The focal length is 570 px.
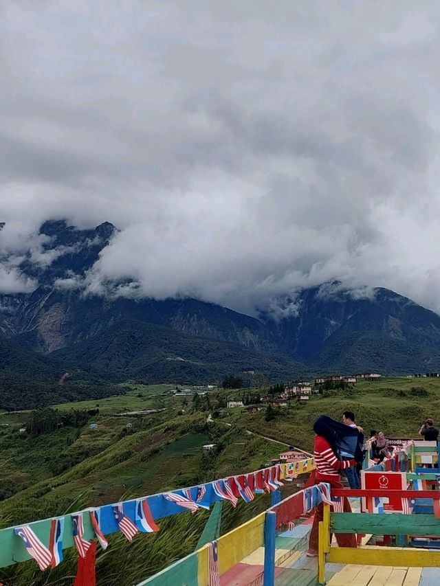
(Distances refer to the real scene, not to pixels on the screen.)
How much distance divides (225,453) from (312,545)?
189ft

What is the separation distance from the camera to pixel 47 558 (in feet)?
10.7

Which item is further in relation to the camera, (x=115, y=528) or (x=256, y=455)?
(x=256, y=455)

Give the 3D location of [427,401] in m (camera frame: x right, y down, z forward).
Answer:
(26.91, 14.10, 73.62)

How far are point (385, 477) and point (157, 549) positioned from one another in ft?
9.57

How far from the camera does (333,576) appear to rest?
4613mm

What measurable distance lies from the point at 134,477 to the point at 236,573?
57360 mm

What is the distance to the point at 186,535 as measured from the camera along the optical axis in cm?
652

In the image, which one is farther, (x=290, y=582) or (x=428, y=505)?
(x=428, y=505)

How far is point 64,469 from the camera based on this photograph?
254ft

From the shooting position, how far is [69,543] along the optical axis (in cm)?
349

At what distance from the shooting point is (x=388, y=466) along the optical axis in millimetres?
9570

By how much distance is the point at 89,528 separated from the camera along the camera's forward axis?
3709 mm

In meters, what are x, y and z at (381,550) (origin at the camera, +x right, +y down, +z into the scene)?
(1.19, 1.90, 4.18)

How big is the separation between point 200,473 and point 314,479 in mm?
49933

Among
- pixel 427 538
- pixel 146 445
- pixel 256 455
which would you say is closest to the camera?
pixel 427 538

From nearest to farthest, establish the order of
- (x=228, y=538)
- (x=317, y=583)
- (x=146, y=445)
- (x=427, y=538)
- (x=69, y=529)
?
(x=228, y=538)
(x=69, y=529)
(x=317, y=583)
(x=427, y=538)
(x=146, y=445)

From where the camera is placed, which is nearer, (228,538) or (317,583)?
(228,538)

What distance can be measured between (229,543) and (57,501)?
9.89 metres

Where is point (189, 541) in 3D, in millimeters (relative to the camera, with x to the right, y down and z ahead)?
(-337, 2738, 6238)

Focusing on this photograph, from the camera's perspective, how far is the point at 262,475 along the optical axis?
7.63 m

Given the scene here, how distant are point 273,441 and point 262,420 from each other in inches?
433

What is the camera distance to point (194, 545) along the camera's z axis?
245 inches
